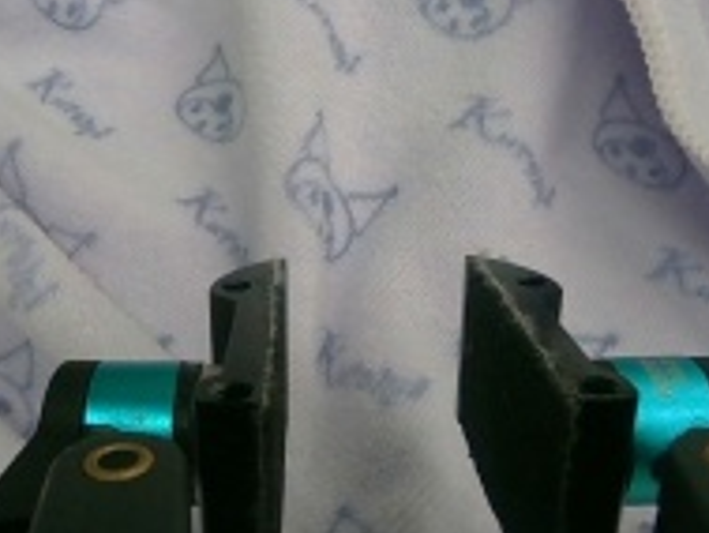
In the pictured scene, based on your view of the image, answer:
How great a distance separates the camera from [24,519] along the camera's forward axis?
68 millimetres

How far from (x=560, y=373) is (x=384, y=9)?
11.0cm

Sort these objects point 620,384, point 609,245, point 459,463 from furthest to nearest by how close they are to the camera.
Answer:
point 609,245, point 459,463, point 620,384

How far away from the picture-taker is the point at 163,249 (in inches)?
6.29

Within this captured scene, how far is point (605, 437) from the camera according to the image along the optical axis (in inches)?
3.01

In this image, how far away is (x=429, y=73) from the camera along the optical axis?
0.547 ft

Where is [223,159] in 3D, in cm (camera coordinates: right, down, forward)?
(-2.7, -2.2, 16.8)

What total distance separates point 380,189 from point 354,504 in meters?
0.062

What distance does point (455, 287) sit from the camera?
0.148 metres

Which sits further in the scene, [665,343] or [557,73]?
[557,73]

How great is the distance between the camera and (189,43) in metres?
0.181

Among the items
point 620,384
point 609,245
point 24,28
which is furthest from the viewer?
point 24,28

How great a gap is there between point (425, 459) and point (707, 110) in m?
0.082

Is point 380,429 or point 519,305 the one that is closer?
point 519,305

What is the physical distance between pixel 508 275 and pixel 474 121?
0.070m

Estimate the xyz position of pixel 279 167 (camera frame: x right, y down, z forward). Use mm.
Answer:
(-15, -19, 156)

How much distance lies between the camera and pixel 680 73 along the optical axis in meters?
0.149

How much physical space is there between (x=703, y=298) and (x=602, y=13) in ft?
0.203

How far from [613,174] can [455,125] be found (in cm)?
3.2

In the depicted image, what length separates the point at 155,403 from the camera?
0.079m

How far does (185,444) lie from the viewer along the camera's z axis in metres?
0.077

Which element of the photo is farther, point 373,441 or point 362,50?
point 362,50

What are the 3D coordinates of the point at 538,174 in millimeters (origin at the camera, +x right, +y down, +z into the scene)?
(36, -18, 163)
